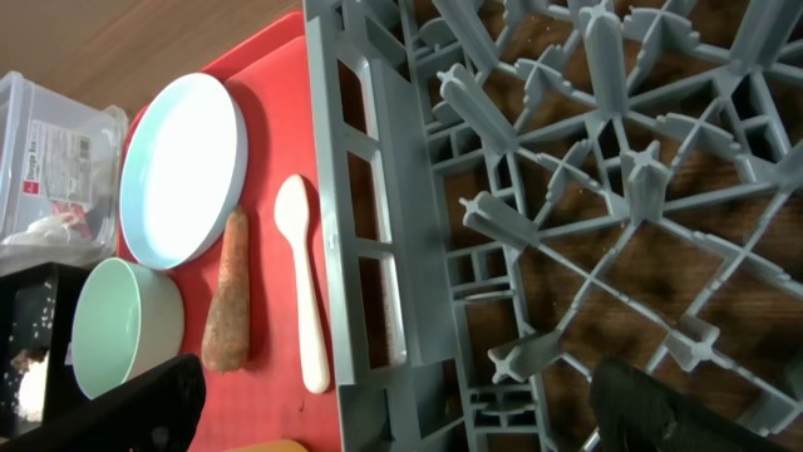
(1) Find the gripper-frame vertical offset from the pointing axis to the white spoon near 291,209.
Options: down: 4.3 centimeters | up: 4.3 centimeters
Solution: down: 4.3 centimeters
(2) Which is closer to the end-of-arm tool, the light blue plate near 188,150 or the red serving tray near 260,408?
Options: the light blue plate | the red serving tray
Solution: the red serving tray
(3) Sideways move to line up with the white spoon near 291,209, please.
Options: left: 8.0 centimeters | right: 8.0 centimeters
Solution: left: 8.0 centimeters
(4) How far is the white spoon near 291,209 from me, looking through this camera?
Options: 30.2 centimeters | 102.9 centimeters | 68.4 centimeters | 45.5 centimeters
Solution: 30.2 centimeters
